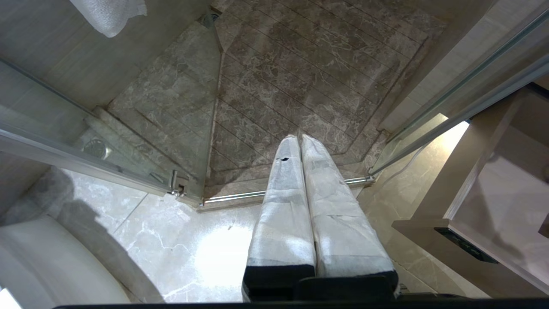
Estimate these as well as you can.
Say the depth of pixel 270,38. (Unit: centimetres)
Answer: 104.5 centimetres
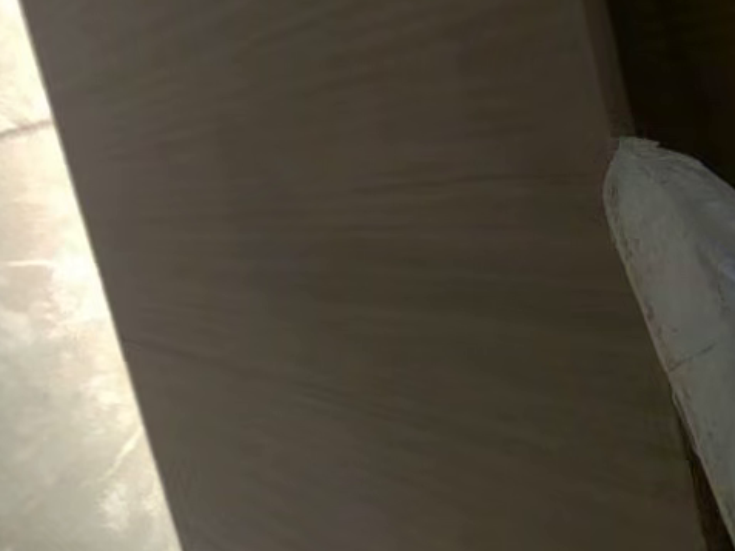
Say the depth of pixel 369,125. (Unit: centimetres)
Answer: 21.6 centimetres
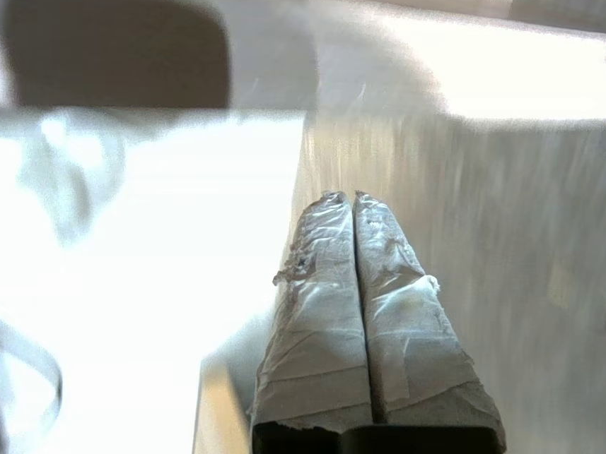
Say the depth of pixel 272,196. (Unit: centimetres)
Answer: 66.7 centimetres
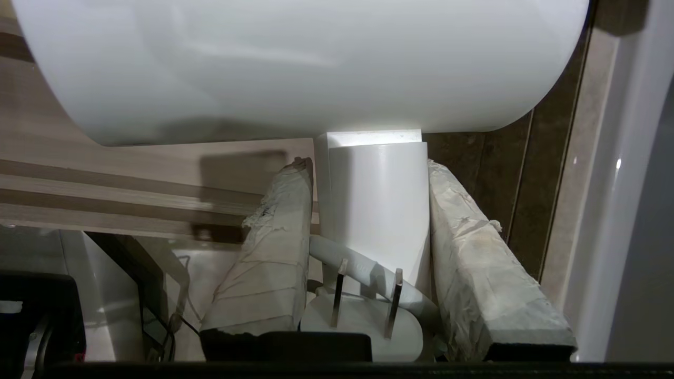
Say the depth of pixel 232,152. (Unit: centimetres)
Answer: 58.9 centimetres
